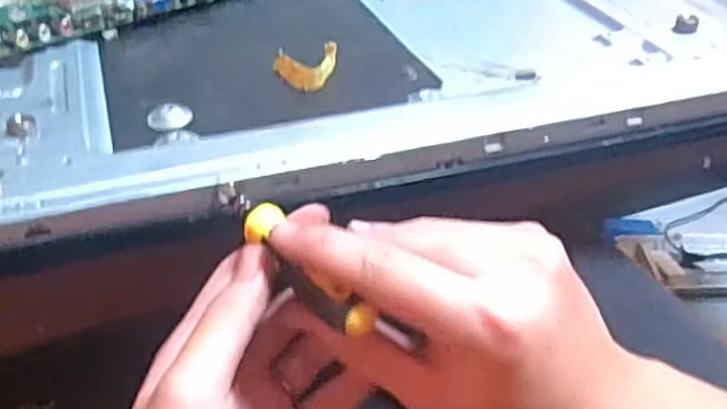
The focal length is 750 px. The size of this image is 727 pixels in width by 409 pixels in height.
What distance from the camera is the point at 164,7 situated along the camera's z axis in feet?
1.615

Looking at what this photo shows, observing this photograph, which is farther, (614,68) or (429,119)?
(614,68)

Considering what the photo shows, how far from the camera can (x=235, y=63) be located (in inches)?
17.73

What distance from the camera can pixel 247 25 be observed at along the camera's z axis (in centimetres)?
49.7

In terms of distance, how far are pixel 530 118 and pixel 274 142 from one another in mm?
133

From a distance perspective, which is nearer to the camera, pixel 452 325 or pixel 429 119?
pixel 452 325

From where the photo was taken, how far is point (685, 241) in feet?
4.500

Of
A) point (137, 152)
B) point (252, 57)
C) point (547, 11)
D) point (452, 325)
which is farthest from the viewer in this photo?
point (547, 11)

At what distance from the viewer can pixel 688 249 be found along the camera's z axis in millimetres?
1357

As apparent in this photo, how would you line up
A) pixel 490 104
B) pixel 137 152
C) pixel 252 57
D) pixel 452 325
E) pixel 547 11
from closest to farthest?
1. pixel 452 325
2. pixel 137 152
3. pixel 490 104
4. pixel 252 57
5. pixel 547 11

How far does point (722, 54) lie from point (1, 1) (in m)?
0.456

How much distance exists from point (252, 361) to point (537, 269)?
0.434 ft

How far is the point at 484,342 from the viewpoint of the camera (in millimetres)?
247

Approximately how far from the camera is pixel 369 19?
0.507 metres

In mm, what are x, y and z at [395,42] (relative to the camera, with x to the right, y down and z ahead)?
(20, -102, 472)

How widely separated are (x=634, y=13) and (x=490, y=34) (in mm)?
102

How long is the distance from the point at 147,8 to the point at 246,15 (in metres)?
0.064

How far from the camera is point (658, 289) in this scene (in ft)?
4.335

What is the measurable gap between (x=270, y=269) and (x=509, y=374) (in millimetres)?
98

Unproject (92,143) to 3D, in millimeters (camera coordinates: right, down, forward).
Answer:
(-133, -30, 369)

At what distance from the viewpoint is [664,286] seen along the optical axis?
133.3cm

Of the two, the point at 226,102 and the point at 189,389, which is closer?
the point at 189,389

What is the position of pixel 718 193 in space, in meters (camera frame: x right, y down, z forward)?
(0.752, -0.024, 1.591)
